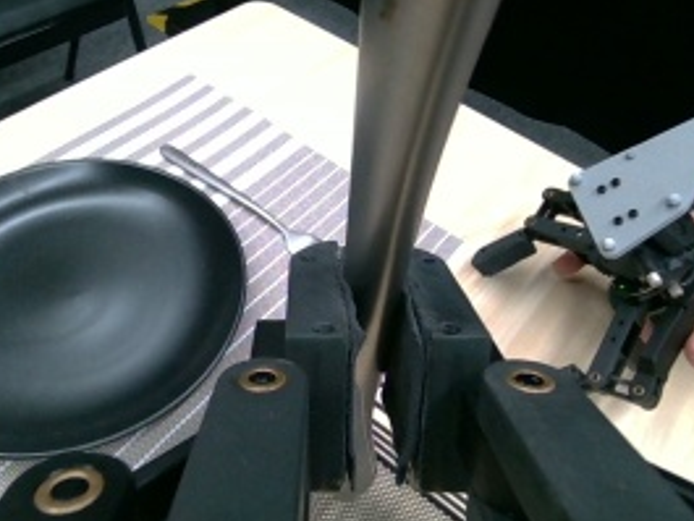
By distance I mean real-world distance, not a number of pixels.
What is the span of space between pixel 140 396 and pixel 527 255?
0.26 meters

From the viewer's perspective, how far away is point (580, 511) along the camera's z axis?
5.2 cm

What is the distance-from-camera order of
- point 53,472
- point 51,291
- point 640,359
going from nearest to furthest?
1. point 53,472
2. point 640,359
3. point 51,291

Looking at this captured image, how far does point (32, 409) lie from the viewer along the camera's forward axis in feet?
0.97

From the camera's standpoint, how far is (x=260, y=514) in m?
0.05

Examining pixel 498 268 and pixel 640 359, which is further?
pixel 498 268

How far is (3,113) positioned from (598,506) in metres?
1.55

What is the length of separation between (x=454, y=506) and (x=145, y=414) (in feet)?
0.55

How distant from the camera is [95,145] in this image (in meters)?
0.43

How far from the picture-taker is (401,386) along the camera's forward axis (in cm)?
8.8

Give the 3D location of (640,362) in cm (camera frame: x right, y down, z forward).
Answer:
(14.9, 5.2, 29.7)

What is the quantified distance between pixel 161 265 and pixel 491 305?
0.22 metres

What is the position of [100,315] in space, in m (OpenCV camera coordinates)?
(-0.150, 0.034, 0.338)

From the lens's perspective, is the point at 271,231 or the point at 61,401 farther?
the point at 271,231

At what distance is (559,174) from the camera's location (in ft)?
1.57

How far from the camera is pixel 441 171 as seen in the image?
46.4 cm

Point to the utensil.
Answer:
(415, 108)

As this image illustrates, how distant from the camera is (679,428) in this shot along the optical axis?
0.35 m
